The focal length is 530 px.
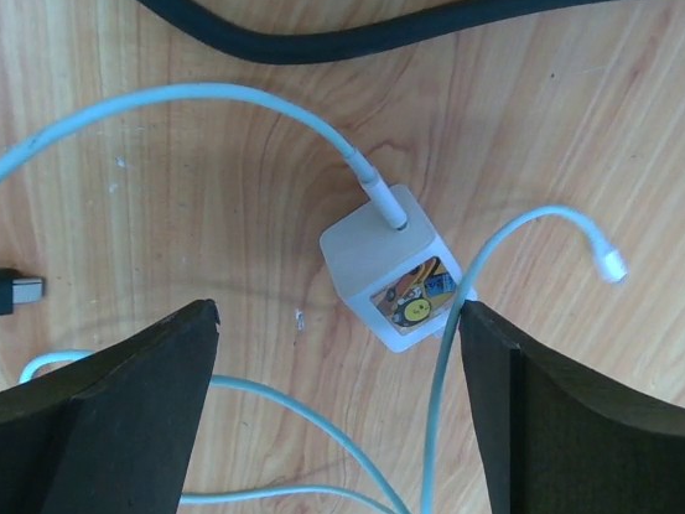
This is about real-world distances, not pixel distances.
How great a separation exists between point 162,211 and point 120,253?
0.74 inches

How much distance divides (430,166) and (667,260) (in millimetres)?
127

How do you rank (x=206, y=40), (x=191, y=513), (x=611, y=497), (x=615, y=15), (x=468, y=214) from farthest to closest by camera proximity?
(x=191, y=513)
(x=468, y=214)
(x=615, y=15)
(x=206, y=40)
(x=611, y=497)

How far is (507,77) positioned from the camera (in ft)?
0.491

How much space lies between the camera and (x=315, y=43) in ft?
0.415

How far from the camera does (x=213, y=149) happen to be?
0.143 metres

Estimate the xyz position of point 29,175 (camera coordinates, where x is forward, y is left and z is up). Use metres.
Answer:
(0.135, 0.079, 0.021)

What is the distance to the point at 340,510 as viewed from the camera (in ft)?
0.921

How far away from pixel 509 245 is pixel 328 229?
0.070 m

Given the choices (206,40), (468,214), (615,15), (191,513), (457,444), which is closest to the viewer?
(206,40)

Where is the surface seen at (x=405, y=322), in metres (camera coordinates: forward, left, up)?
(0.152, -0.018, -0.019)

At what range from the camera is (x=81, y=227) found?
147 mm

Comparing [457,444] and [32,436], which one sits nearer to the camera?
[32,436]

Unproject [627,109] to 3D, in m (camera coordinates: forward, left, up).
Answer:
(0.166, -0.092, 0.047)

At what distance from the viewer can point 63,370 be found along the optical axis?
0.095m

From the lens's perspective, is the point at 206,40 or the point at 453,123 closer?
the point at 206,40

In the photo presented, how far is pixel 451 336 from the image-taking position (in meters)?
0.157

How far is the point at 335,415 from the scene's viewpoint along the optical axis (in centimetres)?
22.8

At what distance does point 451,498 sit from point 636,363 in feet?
0.414

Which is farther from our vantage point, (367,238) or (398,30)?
(367,238)

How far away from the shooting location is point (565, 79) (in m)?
0.155

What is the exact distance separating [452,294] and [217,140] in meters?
0.077

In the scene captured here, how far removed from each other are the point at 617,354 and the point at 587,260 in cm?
7.6
